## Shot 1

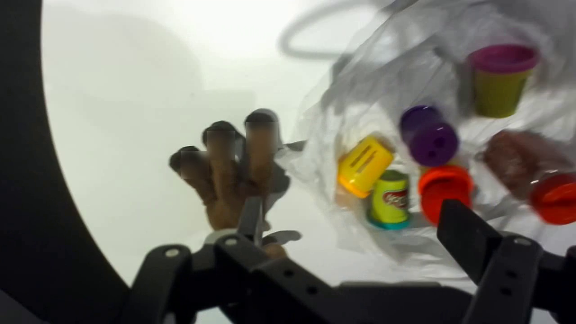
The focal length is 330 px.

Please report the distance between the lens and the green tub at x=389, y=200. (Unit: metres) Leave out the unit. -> 0.365
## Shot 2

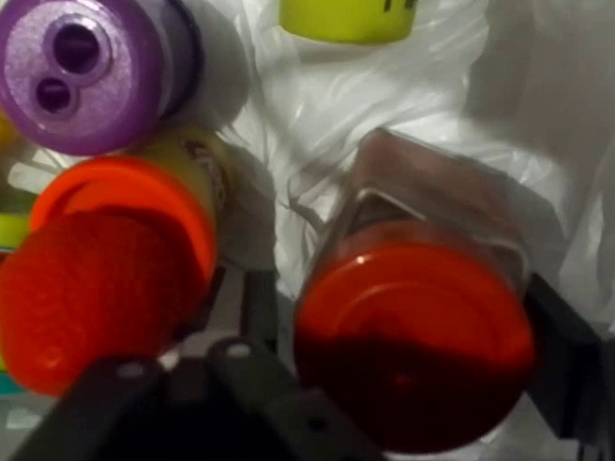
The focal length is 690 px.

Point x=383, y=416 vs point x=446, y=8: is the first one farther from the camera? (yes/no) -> no
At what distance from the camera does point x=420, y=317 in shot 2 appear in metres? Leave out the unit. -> 0.123
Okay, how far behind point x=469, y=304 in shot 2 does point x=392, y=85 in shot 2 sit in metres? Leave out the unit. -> 0.091
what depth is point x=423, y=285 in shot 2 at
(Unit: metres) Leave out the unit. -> 0.122
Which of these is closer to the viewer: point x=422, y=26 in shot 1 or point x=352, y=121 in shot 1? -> point x=422, y=26 in shot 1
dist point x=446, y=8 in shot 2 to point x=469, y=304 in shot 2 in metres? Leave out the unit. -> 0.114
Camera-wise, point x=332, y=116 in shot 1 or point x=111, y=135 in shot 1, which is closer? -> point x=332, y=116 in shot 1
